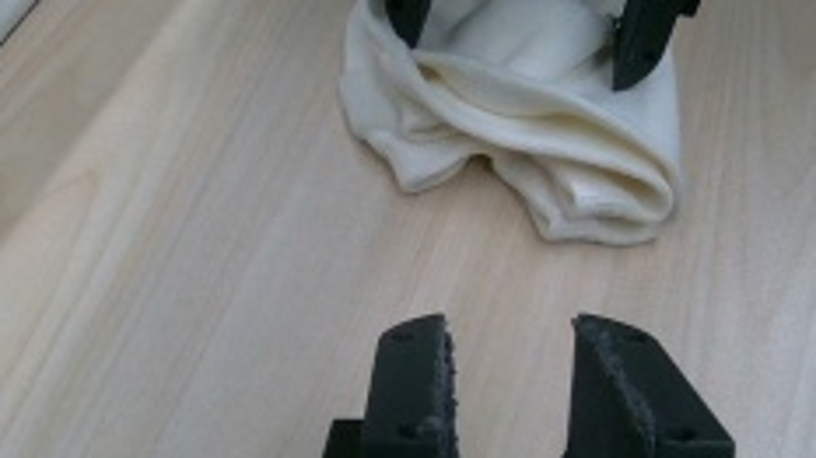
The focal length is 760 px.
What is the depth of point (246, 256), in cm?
18.3
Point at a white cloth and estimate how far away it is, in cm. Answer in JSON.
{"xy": [499, 92], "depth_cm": 17.8}
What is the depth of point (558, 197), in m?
0.186
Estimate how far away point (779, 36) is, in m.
0.220
